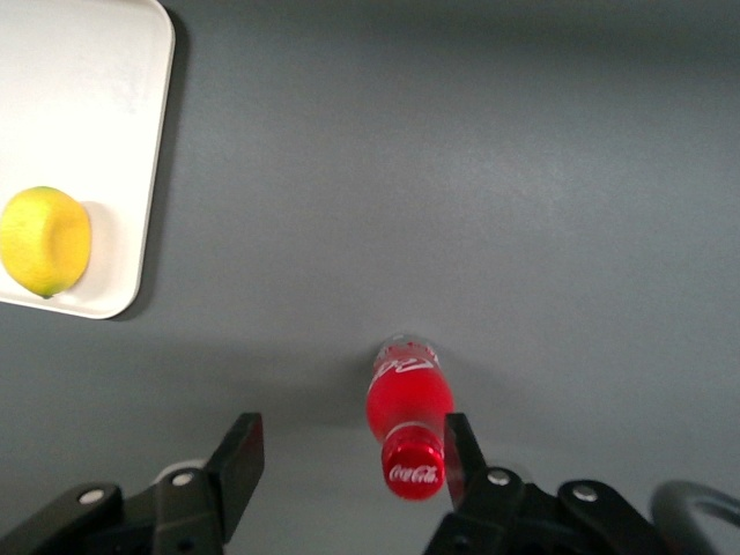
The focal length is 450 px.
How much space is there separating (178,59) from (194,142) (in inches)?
2.74

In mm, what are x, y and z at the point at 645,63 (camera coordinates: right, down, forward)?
(214, -170, 349)

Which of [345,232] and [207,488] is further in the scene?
[345,232]

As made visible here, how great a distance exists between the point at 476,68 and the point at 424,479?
1.015 ft

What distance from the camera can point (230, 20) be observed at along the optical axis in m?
0.360

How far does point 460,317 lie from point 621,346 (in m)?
0.132

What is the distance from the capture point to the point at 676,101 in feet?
1.146

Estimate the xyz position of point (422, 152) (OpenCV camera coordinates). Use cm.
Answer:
(3.8, -10.1, 35.8)

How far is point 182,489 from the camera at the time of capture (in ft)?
0.325

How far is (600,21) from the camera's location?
0.349 metres

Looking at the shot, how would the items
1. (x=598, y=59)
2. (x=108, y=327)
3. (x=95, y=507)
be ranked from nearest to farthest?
1. (x=95, y=507)
2. (x=598, y=59)
3. (x=108, y=327)

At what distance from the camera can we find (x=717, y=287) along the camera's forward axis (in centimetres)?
35.4

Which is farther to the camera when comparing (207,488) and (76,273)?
(76,273)

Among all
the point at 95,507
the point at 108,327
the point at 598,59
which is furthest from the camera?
the point at 108,327

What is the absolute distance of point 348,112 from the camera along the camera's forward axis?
35.9 centimetres

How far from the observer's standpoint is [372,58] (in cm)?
35.7

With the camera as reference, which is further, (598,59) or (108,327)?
(108,327)

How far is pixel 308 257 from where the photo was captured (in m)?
0.365

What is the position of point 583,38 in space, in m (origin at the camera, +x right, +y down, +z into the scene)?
(0.165, -0.190, 0.350)

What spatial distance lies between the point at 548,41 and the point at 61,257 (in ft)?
1.373

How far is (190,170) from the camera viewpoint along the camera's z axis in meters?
0.366

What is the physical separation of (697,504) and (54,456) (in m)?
0.541

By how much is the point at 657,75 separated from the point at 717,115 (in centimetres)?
5.7
